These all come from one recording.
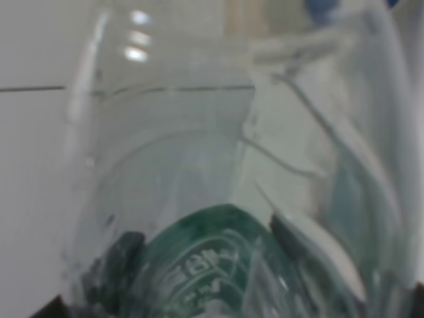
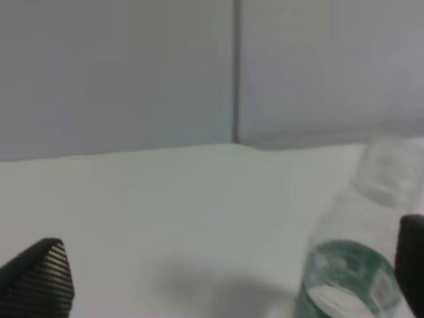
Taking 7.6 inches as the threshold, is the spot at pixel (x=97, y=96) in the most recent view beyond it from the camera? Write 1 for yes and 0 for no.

1

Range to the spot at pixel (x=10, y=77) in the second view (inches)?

Around 15.5 inches

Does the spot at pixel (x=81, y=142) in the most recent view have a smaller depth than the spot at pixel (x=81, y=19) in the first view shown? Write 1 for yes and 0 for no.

0

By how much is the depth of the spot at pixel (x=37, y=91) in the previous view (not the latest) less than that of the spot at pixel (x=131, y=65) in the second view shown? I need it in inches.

2.3 inches

